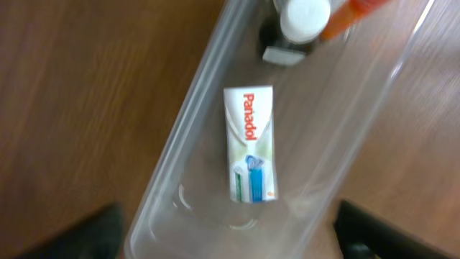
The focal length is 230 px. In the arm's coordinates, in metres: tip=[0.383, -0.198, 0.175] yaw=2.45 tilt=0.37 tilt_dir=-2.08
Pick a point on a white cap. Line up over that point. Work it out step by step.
White cap: at (305, 14)
Going straight down, the gripper lands at: (239, 149)
Gap right in the picture ≈ 0.045 m
Gap up in the picture ≈ 0.104 m
Picture right, in the arm's axes = (cos(yaw), sin(yaw)) = (cos(2.45), sin(2.45)) = (-0.770, 0.638)
Picture up, in the arm's axes = (-sin(yaw), cos(yaw)) = (-0.638, -0.770)
Move = gap right * picture right + gap up * picture up = 0.045 * (-0.770, 0.638) + 0.104 * (-0.638, -0.770) = (-0.101, -0.051) m
Target = tip + move = (0.383, -0.198) + (-0.101, -0.051) = (0.282, -0.249) m
Distance to move = sqrt((-0.101)^2 + (-0.051)^2) = 0.113 m
Lined up before the move (within 0.02 m)? 0.113 >= 0.02, so no
